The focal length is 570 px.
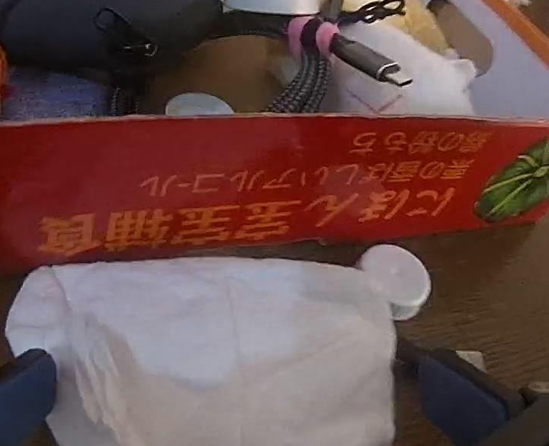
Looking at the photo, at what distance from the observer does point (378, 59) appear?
0.649 feet

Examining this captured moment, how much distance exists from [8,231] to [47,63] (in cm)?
7.4

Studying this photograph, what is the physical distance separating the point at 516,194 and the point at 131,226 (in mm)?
170

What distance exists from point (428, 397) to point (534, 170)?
0.463ft

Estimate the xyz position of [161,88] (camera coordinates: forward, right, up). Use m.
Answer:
(0.263, -0.054, 0.064)

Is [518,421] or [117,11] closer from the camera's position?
[518,421]

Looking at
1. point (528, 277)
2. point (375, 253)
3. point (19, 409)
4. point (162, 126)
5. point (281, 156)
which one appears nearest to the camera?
point (19, 409)

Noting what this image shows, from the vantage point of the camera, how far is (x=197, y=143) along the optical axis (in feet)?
0.503

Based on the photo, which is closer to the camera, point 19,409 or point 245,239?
point 19,409

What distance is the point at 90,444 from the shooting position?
0.440 ft

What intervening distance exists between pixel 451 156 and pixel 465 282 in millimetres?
65

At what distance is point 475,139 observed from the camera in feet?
0.642

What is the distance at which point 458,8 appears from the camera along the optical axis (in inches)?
12.36

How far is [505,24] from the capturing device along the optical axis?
0.932ft

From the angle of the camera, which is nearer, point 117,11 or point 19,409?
point 19,409

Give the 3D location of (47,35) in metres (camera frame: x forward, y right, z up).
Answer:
(0.193, -0.084, 0.070)

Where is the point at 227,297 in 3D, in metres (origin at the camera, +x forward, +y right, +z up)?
(0.167, -0.014, -0.022)

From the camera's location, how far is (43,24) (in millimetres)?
194

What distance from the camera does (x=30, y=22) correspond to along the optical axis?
0.195 meters

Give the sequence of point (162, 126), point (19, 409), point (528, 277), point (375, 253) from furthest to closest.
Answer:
point (528, 277) > point (375, 253) > point (162, 126) > point (19, 409)

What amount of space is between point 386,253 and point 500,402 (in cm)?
12.0

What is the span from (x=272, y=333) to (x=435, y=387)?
0.161 ft

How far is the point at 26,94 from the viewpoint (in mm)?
195
